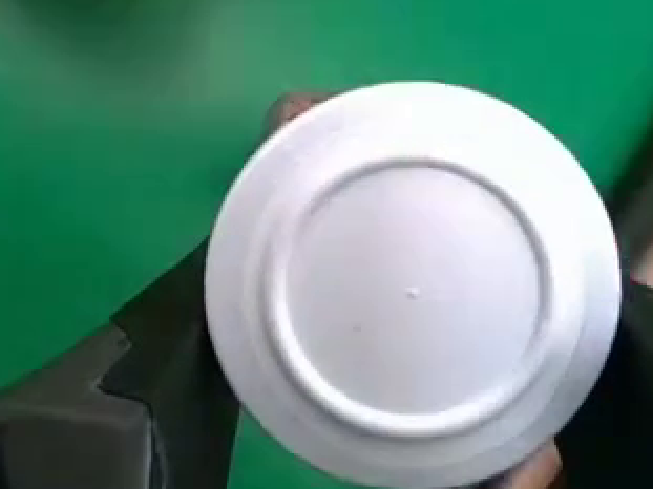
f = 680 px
If the camera image were flipped horizontally, on which side of the cap at (x=269, y=162) would the white-capped jar appear, right or left?
A. left
B. right
A
Once the picture is rotated 180 degrees, which would have the larger top-origin y pixel value, the cap at (x=269, y=162) or the white-capped jar?
A. the cap
B. the white-capped jar
A
If the camera photo were rotated 180 degrees, which side of the white-capped jar would the cap at (x=269, y=162) appear on: left or right?
A. left
B. right
B
